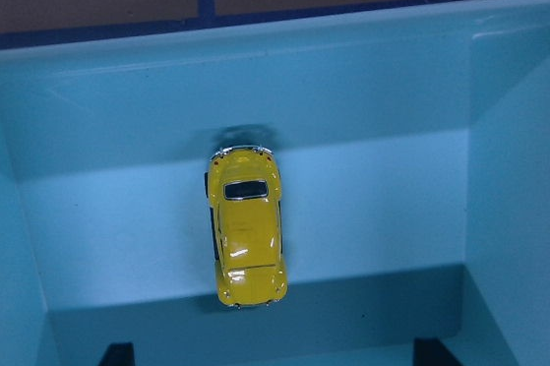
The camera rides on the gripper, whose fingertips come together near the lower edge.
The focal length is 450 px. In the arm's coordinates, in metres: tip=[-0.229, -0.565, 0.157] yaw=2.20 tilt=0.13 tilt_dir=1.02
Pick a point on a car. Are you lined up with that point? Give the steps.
Car: at (242, 180)
Going straight down, the gripper lands at: (247, 241)
Gap right in the picture: about -0.002 m
Gap up in the picture: about 0.038 m
Picture right, in the arm's axes = (cos(yaw), sin(yaw)) = (cos(2.20), sin(2.20)) = (-0.589, 0.808)
Picture up, in the arm's axes = (-sin(yaw), cos(yaw)) = (-0.808, -0.589)
Move = gap right * picture right + gap up * picture up = -0.002 * (-0.589, 0.808) + 0.038 * (-0.808, -0.589) = (-0.030, -0.024) m
Target = tip + move = (-0.229, -0.565) + (-0.030, -0.024) = (-0.259, -0.589) m
Distance to move = sqrt((-0.030)^2 + (-0.024)^2) = 0.038 m
Lined up (within 0.02 m)? 0.038 >= 0.02, so no
